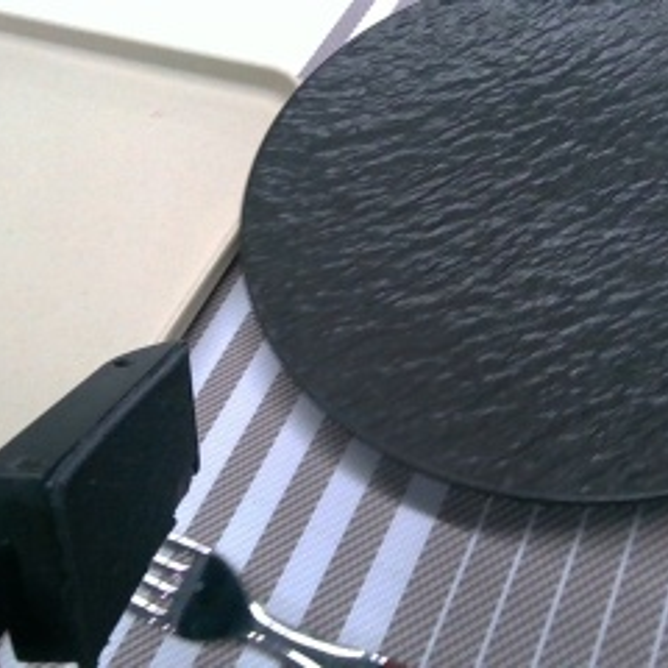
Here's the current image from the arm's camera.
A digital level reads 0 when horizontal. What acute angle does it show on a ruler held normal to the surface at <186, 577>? 85 deg.
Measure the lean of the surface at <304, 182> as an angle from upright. 81 deg.
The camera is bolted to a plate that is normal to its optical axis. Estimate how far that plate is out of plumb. 59 deg.
